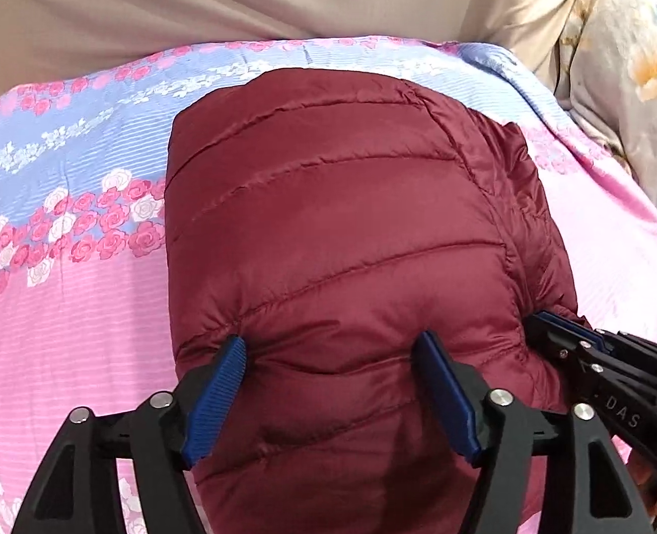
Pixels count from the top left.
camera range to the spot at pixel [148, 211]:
9.7 inches
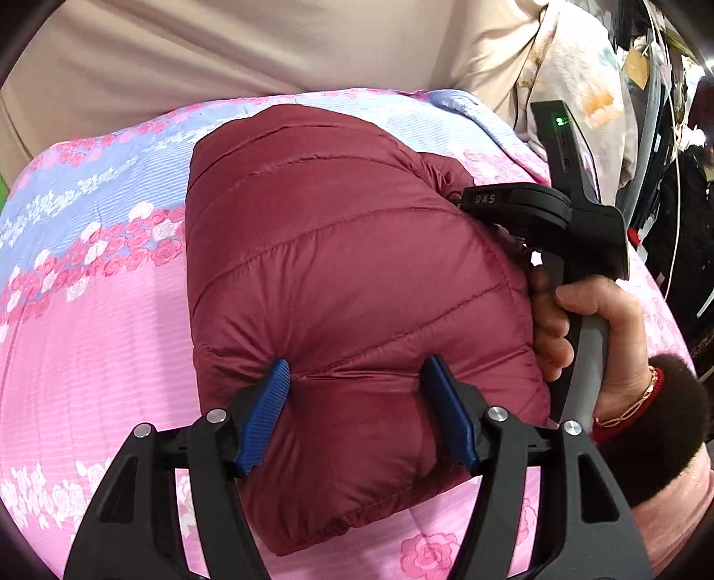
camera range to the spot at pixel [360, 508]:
3.1 inches
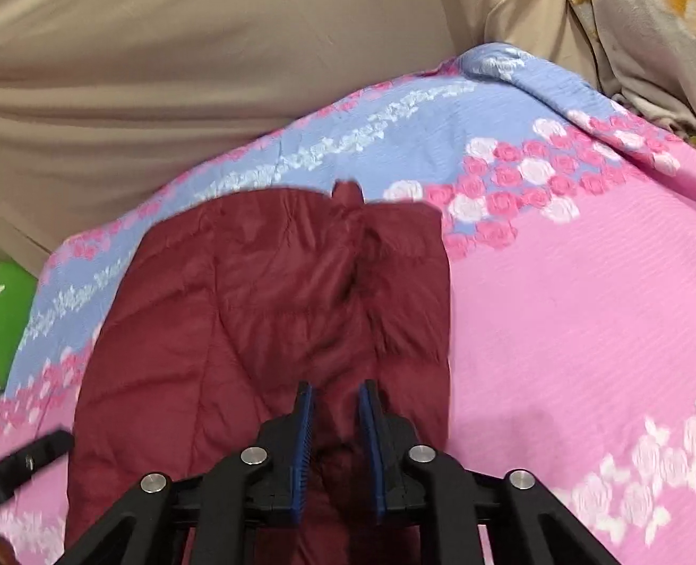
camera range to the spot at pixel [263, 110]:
19.7 inches
